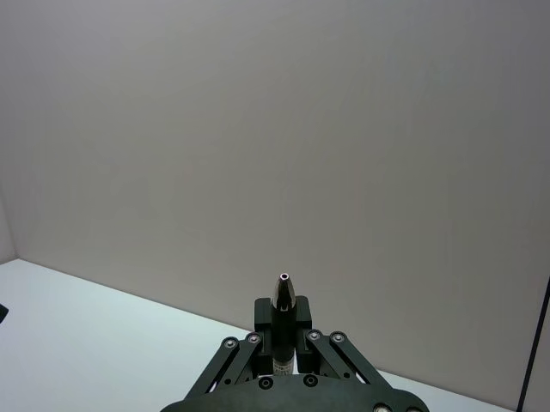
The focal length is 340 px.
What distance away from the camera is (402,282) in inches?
15.70

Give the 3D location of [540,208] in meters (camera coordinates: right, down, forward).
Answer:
(0.253, 0.002, 0.318)

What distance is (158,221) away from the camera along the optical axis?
550mm

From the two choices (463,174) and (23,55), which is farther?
(23,55)

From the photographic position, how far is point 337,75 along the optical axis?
0.36m

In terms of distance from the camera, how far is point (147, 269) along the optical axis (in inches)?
23.45

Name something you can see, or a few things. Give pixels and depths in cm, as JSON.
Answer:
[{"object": "dark pen", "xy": [284, 296], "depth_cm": 13.9}]

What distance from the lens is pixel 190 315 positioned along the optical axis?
0.57 m

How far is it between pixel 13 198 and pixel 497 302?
2.929 feet

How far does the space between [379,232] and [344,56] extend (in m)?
0.20

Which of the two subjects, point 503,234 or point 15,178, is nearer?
point 503,234

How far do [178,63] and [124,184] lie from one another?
226 mm

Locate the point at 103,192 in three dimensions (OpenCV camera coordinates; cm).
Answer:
(-29.7, -2.4, 59.0)

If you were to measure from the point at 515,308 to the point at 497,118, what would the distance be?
0.20 meters

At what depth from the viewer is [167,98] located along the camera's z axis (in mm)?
472

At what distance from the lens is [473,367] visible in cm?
39.0

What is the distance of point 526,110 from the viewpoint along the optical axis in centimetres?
30.2

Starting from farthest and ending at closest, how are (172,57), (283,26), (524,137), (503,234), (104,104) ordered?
(104,104) > (172,57) > (283,26) > (503,234) > (524,137)
